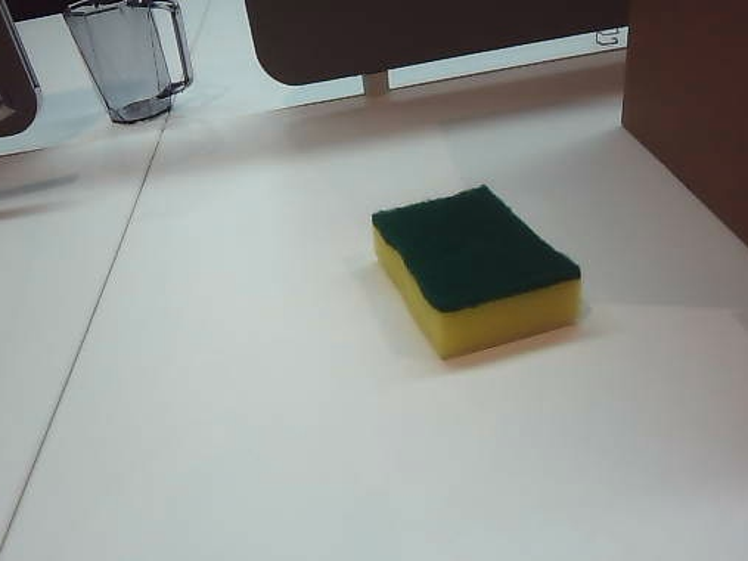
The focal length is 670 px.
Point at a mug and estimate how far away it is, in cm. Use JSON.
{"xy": [132, 56], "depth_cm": 61.9}
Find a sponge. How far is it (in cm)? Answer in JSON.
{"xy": [480, 269], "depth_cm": 31.7}
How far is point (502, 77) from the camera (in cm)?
60.0
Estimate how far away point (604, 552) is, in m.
0.223
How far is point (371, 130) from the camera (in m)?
0.550
